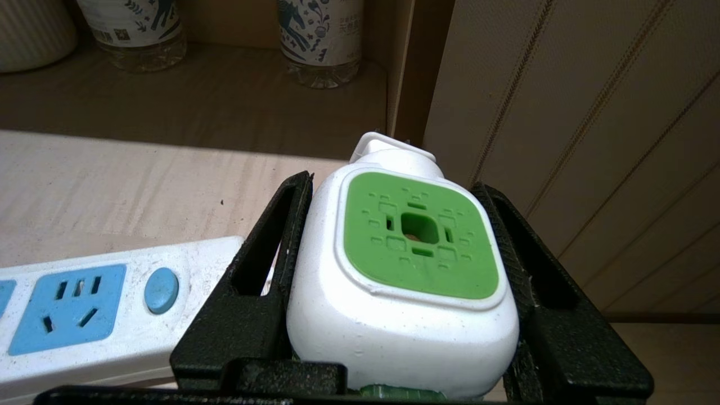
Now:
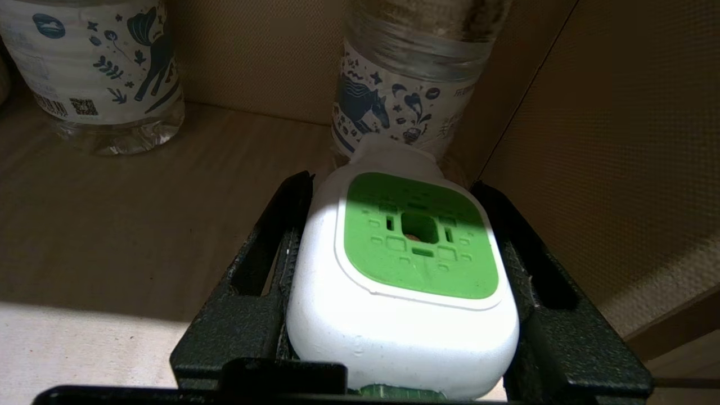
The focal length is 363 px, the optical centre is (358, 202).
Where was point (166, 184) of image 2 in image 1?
[175, 85]
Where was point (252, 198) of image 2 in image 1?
[229, 90]
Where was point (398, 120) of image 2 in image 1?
[309, 21]
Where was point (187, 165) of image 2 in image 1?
[188, 75]
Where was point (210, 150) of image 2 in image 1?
[203, 67]
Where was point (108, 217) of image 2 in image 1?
[140, 101]
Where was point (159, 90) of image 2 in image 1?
[166, 24]
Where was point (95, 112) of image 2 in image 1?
[128, 38]
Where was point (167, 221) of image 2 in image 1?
[175, 102]
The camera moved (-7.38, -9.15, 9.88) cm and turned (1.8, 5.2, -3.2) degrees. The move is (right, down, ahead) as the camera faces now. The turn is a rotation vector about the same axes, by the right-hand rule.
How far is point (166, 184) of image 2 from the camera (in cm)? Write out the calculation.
In image 1: (175, 85)
Lens distortion: small
Without the rotation = (175, 85) rotated by (-1.8, -5.2, 3.2) degrees = (141, 81)
Parallax in y = 81 - 184 = -103 px
Pixels from centre = 81 - 202 = -121 px
Depth = (focal length * move down - pixels from centre * move ahead) / parallax = (363 * (-9.15) - (-121) * 9.88) / (-103) = (-3321.45 - (-1195.48)) / (-103) = -2125.97 / (-103) = 20.6 cm
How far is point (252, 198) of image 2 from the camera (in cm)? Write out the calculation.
In image 1: (229, 90)
Lens distortion: small
Without the rotation = (229, 90) rotated by (-1.8, -5.2, 3.2) degrees = (198, 90)
Parallax in y = 90 - 198 = -108 px
Pixels from centre = 90 - 202 = -112 px
Depth = (focal length * move down - pixels from centre * move ahead) / parallax = (363 * (-9.15) - (-112) * 9.88) / (-108) = (-3321.45 - (-1106.56)) / (-108) = -2214.89 / (-108) = 20.5 cm
